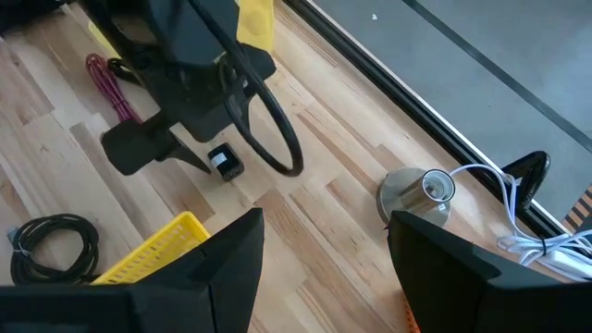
<question>To align with the stationary gripper, must the white label at (222, 158) move right?
Options: No | Yes</question>
<answer>Yes</answer>
<question>Picture the gripper moving 0.4m forward the way it points: would its fingertips end up short of the grey metal cone at (421, 193)?
Options: Yes | No</question>
<answer>No</answer>
<question>Looking at this image, would you say the gripper sits to the right of the grey metal cone at (421, 193)?
Options: Yes | No</question>
<answer>No</answer>
<question>Does a 0.5m forward stroke of the gripper carry the fingertips past the white label at (222, 158)?
Options: Yes | No</question>
<answer>Yes</answer>
